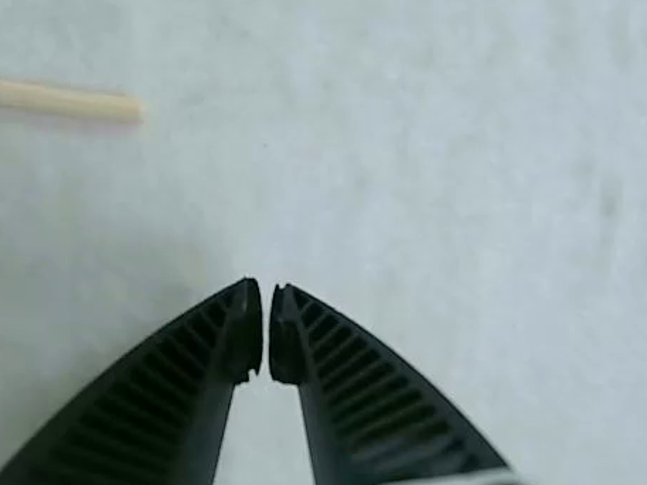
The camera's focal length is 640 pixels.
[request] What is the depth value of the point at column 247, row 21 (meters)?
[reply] 0.180 meters
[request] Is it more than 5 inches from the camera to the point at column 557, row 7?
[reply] yes
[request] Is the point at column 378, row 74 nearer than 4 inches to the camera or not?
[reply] no
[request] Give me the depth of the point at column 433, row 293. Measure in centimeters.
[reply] 21.3 centimeters
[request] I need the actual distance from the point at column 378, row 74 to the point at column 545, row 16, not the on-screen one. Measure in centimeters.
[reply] 6.7 centimeters
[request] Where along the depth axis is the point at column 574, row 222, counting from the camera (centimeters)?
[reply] 23.5 centimeters
